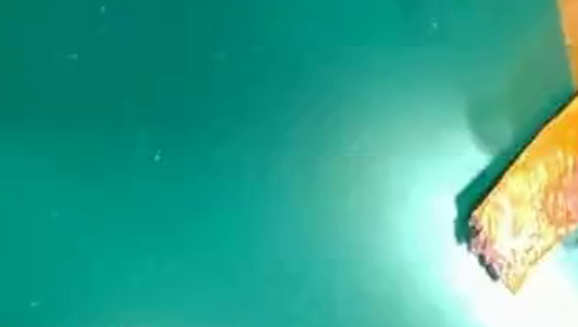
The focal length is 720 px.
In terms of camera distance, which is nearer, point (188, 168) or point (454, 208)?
point (188, 168)

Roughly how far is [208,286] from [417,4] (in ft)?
0.540

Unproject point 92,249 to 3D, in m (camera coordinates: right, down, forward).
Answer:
(-0.080, 0.035, 0.287)

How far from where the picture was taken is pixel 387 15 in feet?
1.088

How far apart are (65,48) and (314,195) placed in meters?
0.157

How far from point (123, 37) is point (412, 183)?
0.207 m

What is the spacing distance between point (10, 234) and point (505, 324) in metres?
0.443

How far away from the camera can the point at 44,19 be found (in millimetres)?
232

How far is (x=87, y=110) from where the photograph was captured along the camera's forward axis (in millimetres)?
257

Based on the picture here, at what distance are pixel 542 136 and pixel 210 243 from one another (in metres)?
0.243

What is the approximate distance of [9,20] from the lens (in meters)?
0.225

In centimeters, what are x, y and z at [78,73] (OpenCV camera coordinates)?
(-7.3, -3.1, 24.9)

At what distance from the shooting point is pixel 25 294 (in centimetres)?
27.7

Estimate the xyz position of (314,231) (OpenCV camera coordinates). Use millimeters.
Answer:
(13, 36, 373)

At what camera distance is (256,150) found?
1.049 ft

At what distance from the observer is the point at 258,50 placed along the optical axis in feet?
0.965

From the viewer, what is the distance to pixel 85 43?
0.804 feet

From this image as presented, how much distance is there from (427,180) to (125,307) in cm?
19.0

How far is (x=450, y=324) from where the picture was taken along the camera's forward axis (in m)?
0.524
